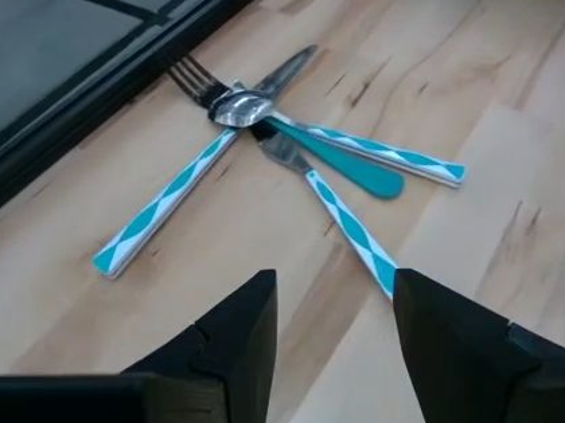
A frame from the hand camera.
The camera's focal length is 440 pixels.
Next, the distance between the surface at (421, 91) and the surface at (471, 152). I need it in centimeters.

6.1 cm

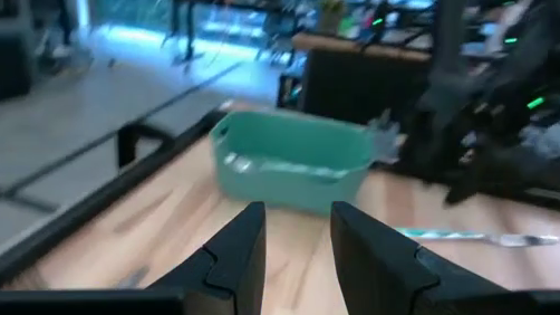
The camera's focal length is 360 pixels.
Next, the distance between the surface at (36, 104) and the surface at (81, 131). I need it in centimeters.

68.7 cm

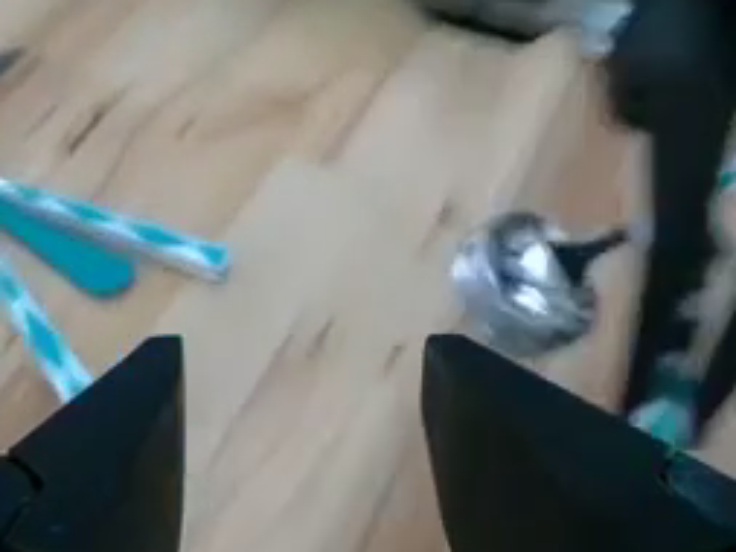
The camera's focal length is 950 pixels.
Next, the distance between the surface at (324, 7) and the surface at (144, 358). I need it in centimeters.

40.9 cm

